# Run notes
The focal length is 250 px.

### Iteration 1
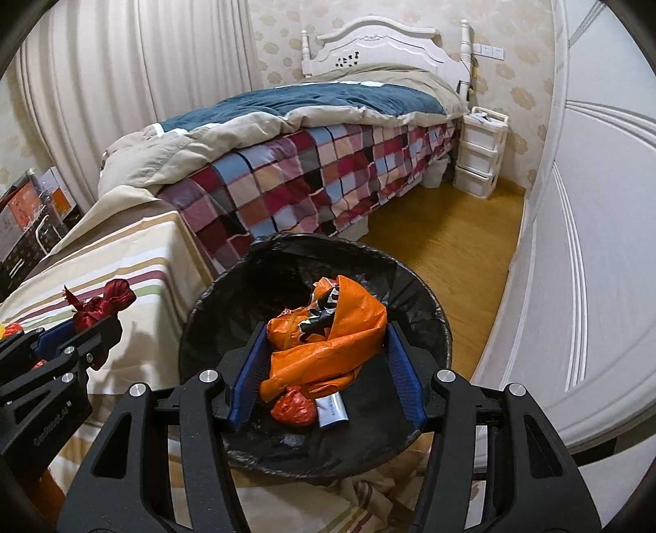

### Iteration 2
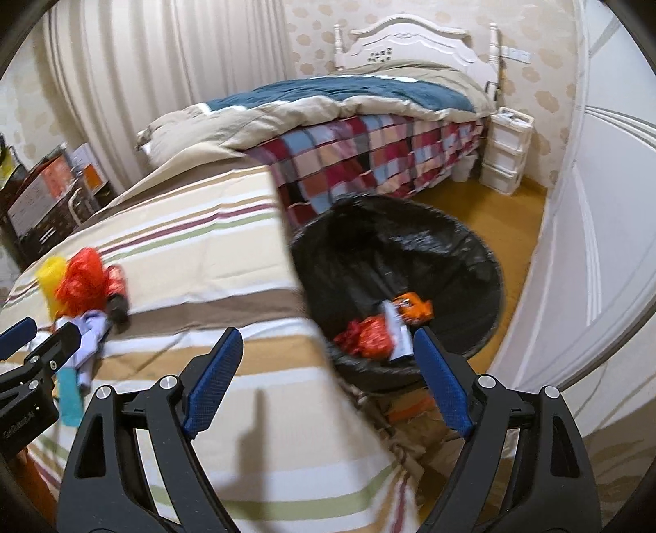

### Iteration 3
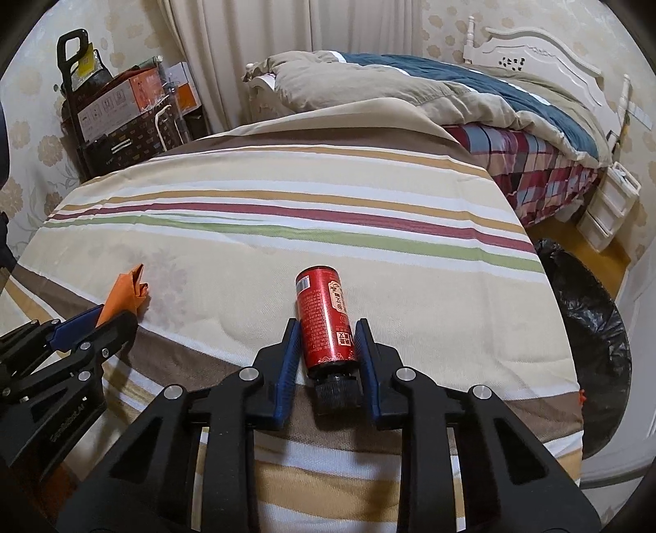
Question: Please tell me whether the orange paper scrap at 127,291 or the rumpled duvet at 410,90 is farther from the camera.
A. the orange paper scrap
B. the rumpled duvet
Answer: B

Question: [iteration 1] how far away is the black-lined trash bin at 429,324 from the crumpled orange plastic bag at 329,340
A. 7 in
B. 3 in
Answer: A

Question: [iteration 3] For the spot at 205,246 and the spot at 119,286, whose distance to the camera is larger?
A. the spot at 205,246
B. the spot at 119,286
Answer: A

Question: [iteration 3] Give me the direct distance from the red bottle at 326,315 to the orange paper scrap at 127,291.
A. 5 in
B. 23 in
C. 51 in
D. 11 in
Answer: A

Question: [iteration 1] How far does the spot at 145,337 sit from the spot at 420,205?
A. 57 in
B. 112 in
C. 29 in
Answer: A

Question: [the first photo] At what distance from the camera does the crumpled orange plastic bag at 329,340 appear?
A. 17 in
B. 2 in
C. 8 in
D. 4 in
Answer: D

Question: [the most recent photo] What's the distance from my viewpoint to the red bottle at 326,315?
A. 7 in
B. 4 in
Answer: B

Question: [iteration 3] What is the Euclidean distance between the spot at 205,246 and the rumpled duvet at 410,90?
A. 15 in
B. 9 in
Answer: A

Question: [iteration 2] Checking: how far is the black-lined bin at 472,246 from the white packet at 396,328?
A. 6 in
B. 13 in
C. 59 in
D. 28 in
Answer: A

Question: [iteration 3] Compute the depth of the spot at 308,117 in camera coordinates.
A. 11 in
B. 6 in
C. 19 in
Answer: A

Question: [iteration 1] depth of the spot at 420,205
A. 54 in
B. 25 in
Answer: A

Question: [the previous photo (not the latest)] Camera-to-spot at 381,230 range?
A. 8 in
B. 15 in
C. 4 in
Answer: B

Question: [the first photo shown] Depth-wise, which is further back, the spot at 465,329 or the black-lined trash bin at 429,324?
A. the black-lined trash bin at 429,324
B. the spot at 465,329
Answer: B

